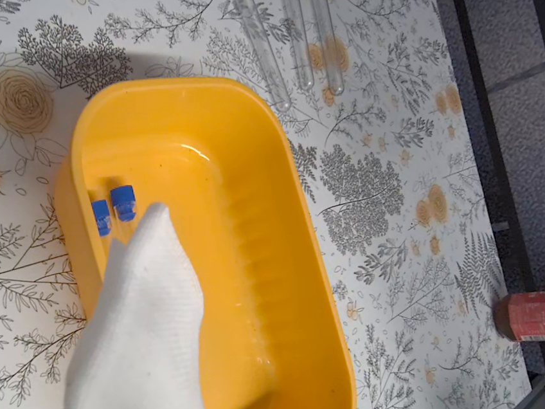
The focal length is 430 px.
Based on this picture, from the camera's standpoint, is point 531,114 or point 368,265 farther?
point 531,114

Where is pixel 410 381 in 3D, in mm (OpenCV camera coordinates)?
(137, 174, 484)

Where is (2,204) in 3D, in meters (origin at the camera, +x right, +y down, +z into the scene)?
(-0.154, -0.002, 0.224)

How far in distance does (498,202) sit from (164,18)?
1.970 feet

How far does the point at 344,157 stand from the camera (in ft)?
1.613

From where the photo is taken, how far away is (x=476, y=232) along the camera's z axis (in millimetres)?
677

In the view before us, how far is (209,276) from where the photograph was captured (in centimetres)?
31.9

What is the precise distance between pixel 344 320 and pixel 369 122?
21.8 cm

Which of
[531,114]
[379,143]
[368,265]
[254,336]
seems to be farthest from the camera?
[531,114]

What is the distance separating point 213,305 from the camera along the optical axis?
12.42 inches

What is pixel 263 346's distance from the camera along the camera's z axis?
34.0cm

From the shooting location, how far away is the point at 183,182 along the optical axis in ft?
1.061

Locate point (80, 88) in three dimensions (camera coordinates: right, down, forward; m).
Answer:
(-0.129, -0.074, 0.282)

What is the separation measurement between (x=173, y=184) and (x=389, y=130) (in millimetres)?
328

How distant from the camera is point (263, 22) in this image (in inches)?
17.53

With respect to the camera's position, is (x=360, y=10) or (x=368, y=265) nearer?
(x=368, y=265)

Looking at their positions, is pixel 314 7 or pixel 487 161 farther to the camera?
pixel 487 161

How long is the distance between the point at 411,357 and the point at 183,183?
1.044 feet

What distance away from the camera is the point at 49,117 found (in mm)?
259

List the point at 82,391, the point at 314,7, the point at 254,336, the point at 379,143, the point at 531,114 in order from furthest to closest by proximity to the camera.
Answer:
1. the point at 531,114
2. the point at 379,143
3. the point at 314,7
4. the point at 254,336
5. the point at 82,391

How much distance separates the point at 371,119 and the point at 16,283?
0.428m

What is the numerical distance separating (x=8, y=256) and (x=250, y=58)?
27.8 cm

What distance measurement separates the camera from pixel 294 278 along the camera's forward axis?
32.5 centimetres
